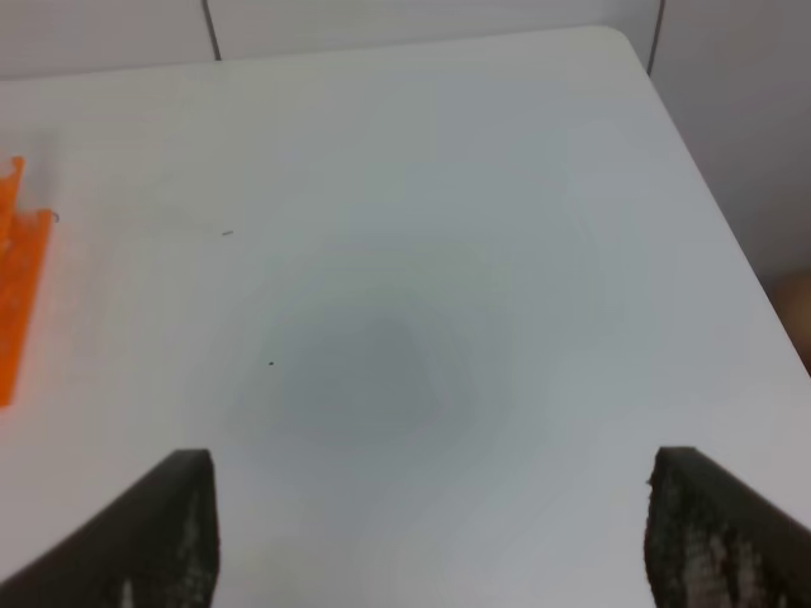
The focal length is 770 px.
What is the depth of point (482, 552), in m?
0.384
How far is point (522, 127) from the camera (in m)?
0.613
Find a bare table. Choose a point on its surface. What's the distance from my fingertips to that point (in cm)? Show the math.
Where the fingertips would meet: at (424, 497), depth ≈ 12.0 cm
Bare table: at (418, 253), depth ≈ 52.3 cm
Forward = object depth − fingertip depth = 52.3 − 12.0 = 40.3 cm
Right of the fingertips ≈ 0.5 cm
Down from the fingertips ≈ -6.5 cm
Straight-line distance = √(forward² + right² + down²) = √(40.3² + 0.5² + (-6.5)²) = 40.8 cm
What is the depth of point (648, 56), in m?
0.732
